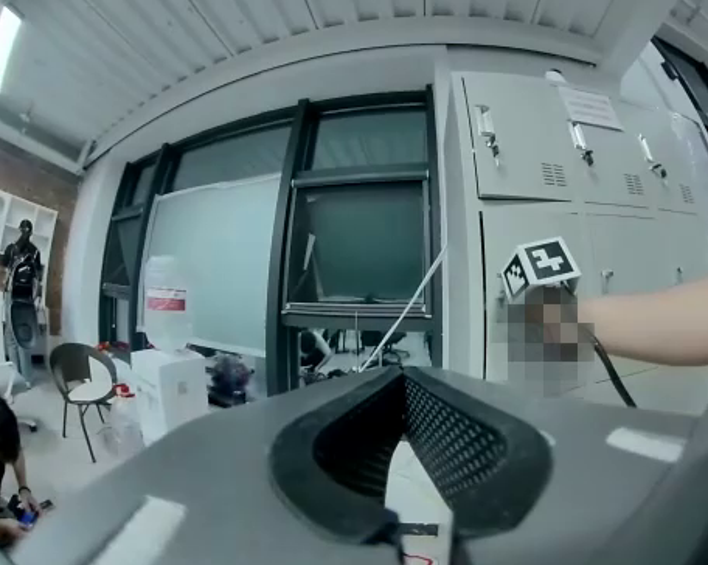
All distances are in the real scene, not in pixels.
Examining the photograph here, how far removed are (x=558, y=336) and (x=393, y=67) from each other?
5.674 ft

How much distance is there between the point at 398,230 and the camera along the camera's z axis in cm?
139.0

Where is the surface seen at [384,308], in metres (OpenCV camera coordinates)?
(0.160, 0.140, 1.262)

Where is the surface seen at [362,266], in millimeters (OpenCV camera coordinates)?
(52, -103, 1488)

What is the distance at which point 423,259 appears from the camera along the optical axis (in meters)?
1.337

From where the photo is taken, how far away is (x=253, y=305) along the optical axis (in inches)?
60.92

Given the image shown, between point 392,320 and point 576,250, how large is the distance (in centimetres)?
92.7

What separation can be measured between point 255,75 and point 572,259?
2.124m

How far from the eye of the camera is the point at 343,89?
138.0 cm

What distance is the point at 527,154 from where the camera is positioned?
42.8cm

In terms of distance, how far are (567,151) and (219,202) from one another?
6.977ft

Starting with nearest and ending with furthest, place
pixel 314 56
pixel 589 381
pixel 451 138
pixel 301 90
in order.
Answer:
pixel 589 381 < pixel 451 138 < pixel 314 56 < pixel 301 90

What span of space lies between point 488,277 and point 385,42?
5.284 feet

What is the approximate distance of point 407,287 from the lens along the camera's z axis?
1.398 metres

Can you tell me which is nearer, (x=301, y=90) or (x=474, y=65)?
(x=474, y=65)

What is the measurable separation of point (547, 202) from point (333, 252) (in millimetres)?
1278

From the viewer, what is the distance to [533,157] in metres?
0.424

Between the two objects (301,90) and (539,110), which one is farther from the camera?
(301,90)

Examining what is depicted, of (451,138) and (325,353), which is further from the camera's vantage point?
(325,353)

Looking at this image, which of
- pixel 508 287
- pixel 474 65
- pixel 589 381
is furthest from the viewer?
pixel 474 65

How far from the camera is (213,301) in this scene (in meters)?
1.660

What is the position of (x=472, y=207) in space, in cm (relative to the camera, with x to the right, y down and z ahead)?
(26.9, -17.3, 47.2)

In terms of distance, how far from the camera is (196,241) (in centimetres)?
177.1
